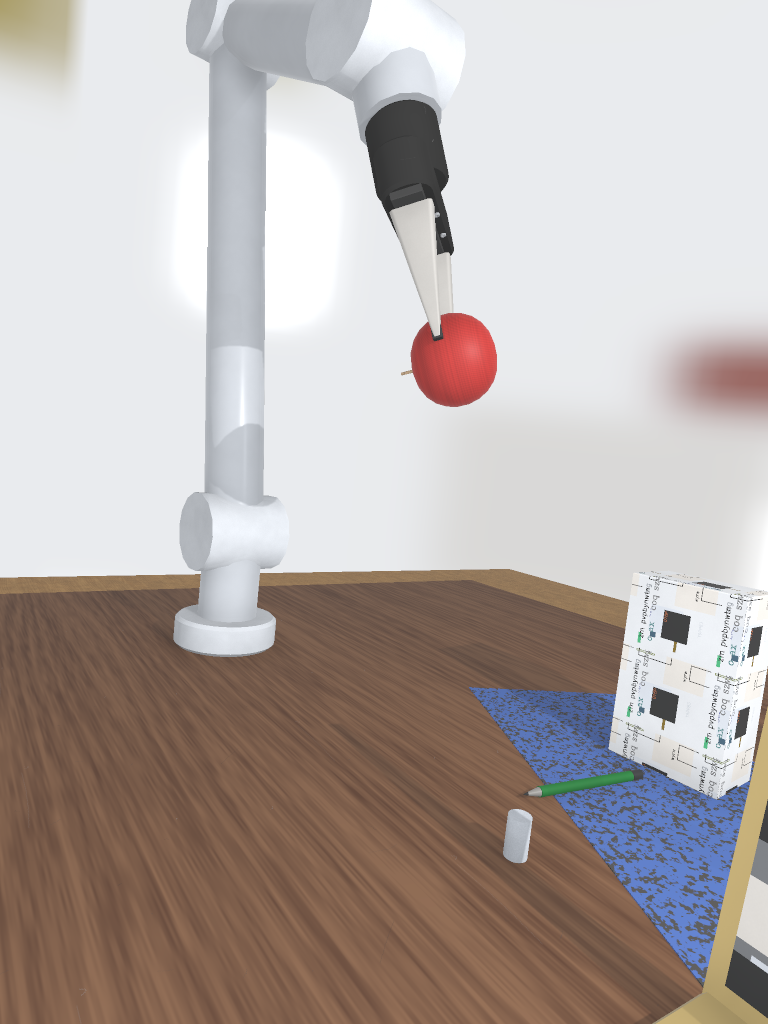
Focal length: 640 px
The cap @ <517, 836> — depth? Tell me briefly. I'd say 41 cm.
Which one is deeper in the image, the pen @ <586, 783> or the spot at pixel <523, 622>? Tell me briefly. The farther one is the spot at pixel <523, 622>.
Say which is more distant from the camera: the spot at pixel <666, 740> or the spot at pixel <233, 187>. Tell me briefly. It's the spot at pixel <233, 187>.
